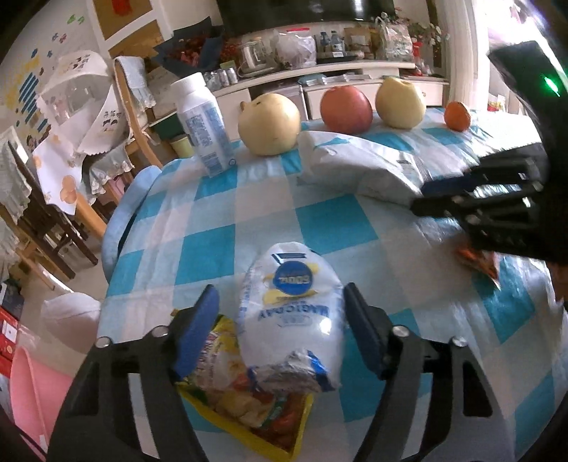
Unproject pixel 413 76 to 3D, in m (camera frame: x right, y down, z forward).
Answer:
(0.895, -1.046, 0.976)

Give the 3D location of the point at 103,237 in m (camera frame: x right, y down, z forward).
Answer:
(-0.241, 0.008, 0.225)

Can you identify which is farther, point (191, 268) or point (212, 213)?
point (212, 213)

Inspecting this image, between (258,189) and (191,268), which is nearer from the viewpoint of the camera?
(191,268)

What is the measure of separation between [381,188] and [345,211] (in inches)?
1.46

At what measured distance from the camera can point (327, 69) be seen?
96.0 cm

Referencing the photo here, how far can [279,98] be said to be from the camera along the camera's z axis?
228mm

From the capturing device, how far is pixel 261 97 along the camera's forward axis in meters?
0.23

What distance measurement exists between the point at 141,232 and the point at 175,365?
0.22 metres

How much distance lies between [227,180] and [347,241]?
16.5cm

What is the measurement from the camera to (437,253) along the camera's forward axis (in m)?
0.13

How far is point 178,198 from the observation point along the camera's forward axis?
256 mm

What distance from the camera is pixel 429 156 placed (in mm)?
204

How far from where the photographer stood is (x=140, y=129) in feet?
2.98

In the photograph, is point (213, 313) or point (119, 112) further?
point (119, 112)

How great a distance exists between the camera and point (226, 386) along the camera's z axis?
0.08 m

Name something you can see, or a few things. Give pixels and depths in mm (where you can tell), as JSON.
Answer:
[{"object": "red wrapper", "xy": [479, 258]}, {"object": "checked tablecloth", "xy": [337, 227], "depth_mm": 166}, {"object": "yellow snack wrapper", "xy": [245, 405]}]
